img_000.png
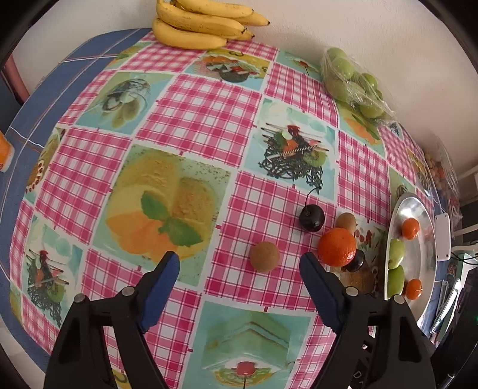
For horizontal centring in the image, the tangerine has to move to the left.
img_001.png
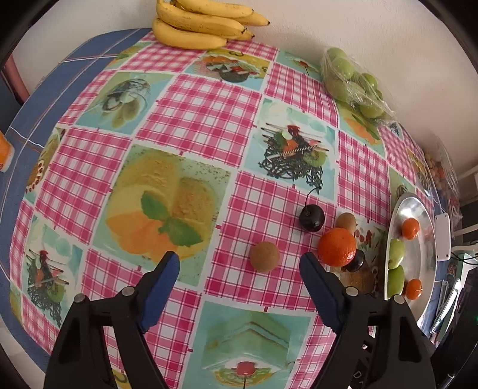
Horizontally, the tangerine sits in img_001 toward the right.
